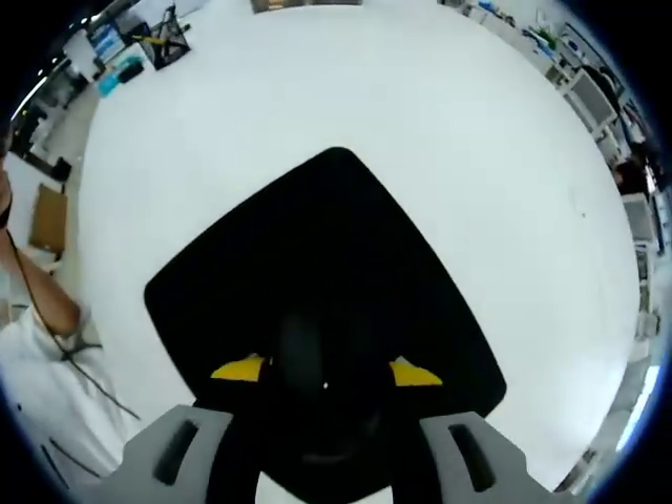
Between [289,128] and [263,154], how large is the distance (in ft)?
0.107

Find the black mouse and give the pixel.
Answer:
[311, 355]

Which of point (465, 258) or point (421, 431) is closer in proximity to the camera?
point (421, 431)

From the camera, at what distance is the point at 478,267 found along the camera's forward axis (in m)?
0.143

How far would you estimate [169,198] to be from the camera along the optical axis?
15.0 centimetres

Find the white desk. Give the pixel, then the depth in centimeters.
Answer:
(473,126), 16.5 centimeters

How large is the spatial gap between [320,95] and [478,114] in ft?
0.576

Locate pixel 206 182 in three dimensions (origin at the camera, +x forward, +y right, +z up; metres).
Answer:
(0.152, -0.101, 0.063)

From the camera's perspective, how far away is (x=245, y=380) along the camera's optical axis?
0.262ft

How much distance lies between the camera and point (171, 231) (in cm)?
14.6

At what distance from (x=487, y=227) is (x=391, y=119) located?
0.124 m

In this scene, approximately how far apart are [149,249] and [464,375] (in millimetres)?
272

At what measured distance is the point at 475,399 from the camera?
4.88 inches

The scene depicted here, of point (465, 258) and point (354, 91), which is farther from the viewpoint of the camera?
point (354, 91)

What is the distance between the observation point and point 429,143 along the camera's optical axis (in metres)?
0.159

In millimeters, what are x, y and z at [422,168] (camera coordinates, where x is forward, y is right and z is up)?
(154, 72, 72)

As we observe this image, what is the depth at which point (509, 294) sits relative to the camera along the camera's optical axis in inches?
5.49

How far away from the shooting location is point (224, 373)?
0.271 ft
